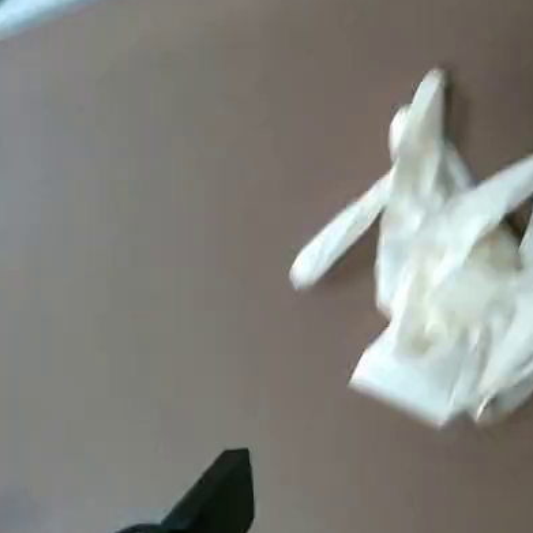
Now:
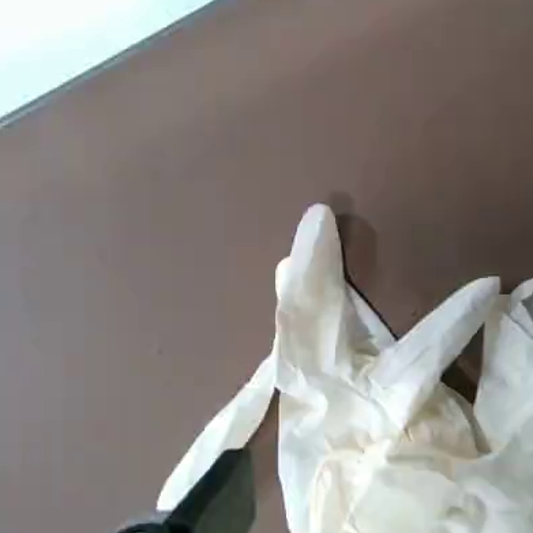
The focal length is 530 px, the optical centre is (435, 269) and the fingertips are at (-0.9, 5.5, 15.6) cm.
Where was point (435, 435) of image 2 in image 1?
[491, 257]
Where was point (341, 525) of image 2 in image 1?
[420, 300]
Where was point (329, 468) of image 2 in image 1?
[416, 261]
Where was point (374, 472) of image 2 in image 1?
[447, 271]
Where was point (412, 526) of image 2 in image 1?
[466, 310]
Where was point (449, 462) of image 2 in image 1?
[497, 275]
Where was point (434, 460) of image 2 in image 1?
[488, 272]
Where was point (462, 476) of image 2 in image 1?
[505, 285]
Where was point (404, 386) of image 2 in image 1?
[476, 219]
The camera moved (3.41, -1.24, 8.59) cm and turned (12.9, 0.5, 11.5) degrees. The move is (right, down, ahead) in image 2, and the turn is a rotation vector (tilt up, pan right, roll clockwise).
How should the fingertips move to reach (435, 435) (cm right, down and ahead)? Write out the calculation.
Same point in image 1: (491, 257)
Lens distortion: small
Corrected for the turn = (491, 257) rotated by (-12.9, -0.5, -11.5) degrees = (496, 366)
Disparity in y = 366 − 435 = -69 px
Pixels from centre = 366 − 269 = 97 px
Depth = (focal length × move down − pixels from centre × move ahead) ÷ disparity = (530 × (-1.24) − 97 × 8.59) ÷ (-69) = (-657.2 − 833.23) ÷ (-69) = -1490.43 ÷ (-69) = 21.6 cm
Right of the camera = (x − centre x) × depth ÷ focal length = (435 − 435) × 21.6 ÷ 530 = 0.0 cm
Down from the camera = (y − centre y) × depth ÷ focal length = (435 − 269) × 21.6 ÷ 530 = 6.8 cm
Offset = (right, down, depth) − fingertips = (0.0, 6.8, 21.6) − (-0.9, 5.5, 15.6) = (0.9, 1.3, 6.0) cm
Would closing now pinch that exact spot? no
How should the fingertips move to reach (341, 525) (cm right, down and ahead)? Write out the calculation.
Same point in image 1: (420, 300)
Lens distortion: small
Corrected for the turn = (420, 300) rotated by (-12.9, -0.5, -11.5) degrees = (434, 426)
Disparity in y = 426 − 525 = -99 px
Pixels from centre = 426 − 269 = 157 px
Depth = (focal length × move down − pixels from centre × move ahead) ÷ disparity = (530 × (-1.24) − 157 × 8.59) ÷ (-99) = (-657.2 − 1348.63) ÷ (-99) = -2005.83 ÷ (-99) = 20.3 cm
Right of the camera = (x − centre x) × depth ÷ focal length = (341 − 435) × 20.3 ÷ 530 = -3.6 cm
Down from the camera = (y − centre y) × depth ÷ focal length = (525 − 269) × 20.3 ÷ 530 = 9.8 cm
Offset = (right, down, depth) − fingertips = (-3.6, 9.8, 20.3) − (-0.9, 5.5, 15.6) = (-2.7, 4.3, 4.7) cm
Would closing now pinch that exact spot? no
